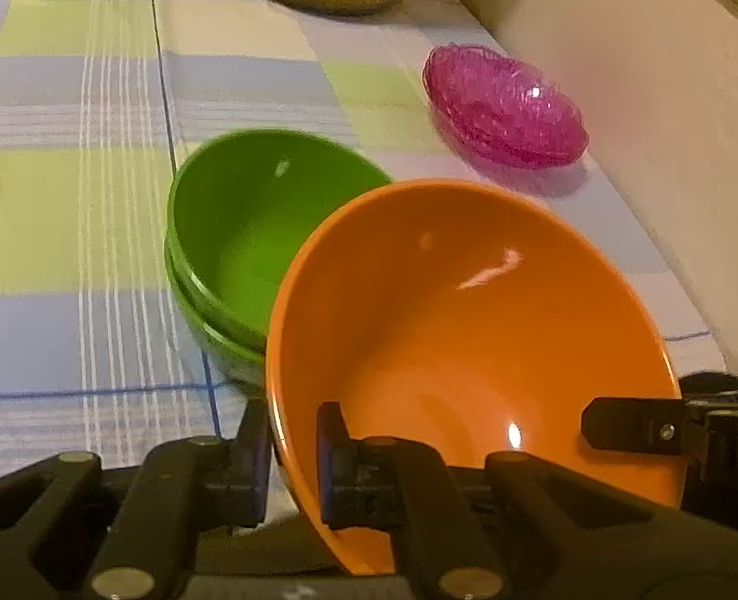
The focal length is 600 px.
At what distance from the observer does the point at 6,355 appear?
1.031ft

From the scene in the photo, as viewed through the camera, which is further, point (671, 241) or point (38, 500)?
point (671, 241)

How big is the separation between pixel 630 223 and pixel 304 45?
0.41 metres

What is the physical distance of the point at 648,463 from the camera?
18.9 centimetres

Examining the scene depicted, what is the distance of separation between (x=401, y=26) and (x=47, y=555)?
0.76 metres

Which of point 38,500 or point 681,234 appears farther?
point 681,234

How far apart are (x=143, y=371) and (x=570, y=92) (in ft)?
1.95

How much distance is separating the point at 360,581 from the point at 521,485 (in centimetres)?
3.7

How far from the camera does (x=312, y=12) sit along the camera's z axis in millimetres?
675

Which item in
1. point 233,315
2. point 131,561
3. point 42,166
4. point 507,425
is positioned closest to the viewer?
point 131,561

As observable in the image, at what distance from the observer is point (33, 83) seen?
0.46 meters

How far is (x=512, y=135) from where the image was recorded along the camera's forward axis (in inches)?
23.87

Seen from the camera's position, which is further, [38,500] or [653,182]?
[653,182]

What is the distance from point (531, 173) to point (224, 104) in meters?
0.31

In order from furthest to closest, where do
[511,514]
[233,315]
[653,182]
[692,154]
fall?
1. [653,182]
2. [692,154]
3. [233,315]
4. [511,514]

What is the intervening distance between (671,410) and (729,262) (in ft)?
1.40

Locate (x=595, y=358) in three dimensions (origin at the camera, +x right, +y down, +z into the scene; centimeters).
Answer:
(8.7, 2.3, 21.6)

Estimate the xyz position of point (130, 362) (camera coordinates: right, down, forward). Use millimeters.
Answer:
(-145, 39, 343)

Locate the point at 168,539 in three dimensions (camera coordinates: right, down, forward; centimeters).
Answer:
(-2.5, 3.1, 6.8)

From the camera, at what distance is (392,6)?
71.2 cm

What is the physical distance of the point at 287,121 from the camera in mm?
527

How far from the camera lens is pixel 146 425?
0.32 m

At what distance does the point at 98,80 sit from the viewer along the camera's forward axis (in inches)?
19.42
